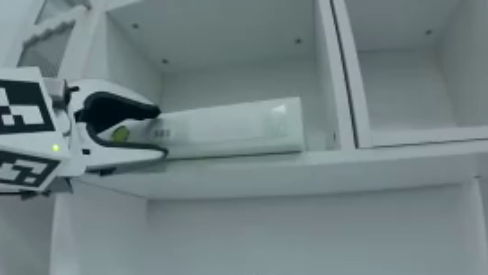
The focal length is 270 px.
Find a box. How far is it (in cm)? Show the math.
Pixel: (239, 123)
Edges: (203, 108), (209, 156)
Apparent span = sqrt((209 - 203)^2 + (156 - 108)^2) = 48 px
True span: about 5.7 cm
Depth = focal length * true span / apparent span = 270 * 5.7 / 48 = 32.1 cm
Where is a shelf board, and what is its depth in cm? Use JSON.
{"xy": [435, 157], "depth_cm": 26.5}
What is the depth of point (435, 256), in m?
0.427
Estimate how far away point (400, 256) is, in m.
0.441
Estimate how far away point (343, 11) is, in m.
0.342
